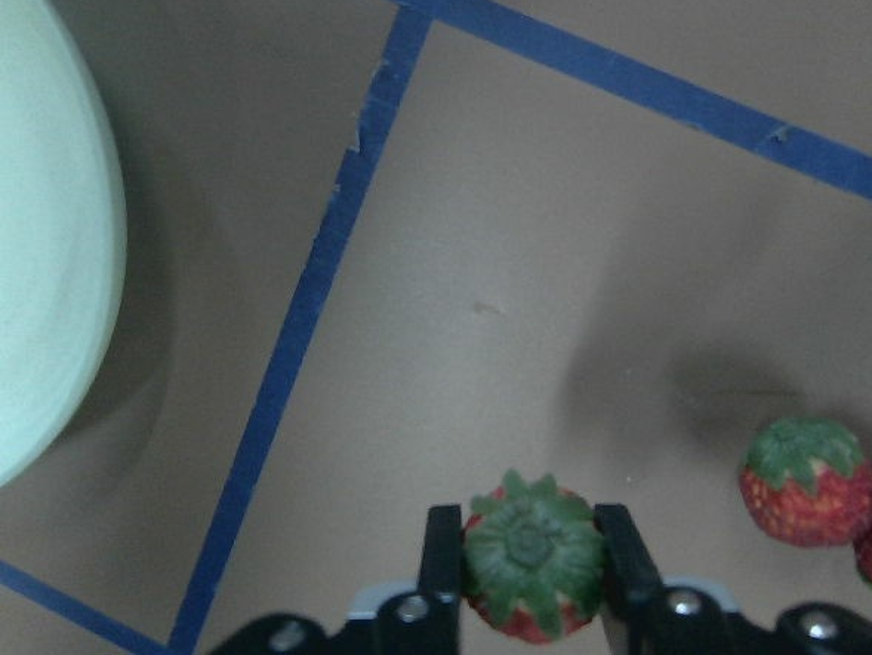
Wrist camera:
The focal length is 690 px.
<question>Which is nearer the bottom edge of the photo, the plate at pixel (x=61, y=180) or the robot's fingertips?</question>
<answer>the robot's fingertips</answer>
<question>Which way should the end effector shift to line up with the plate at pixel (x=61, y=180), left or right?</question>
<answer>left</answer>
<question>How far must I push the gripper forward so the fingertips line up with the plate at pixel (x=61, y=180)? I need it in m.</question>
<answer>0.045</answer>
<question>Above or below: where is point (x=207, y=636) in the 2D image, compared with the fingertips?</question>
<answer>below</answer>
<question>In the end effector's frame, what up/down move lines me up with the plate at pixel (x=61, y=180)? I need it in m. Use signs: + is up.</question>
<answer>0.088</answer>
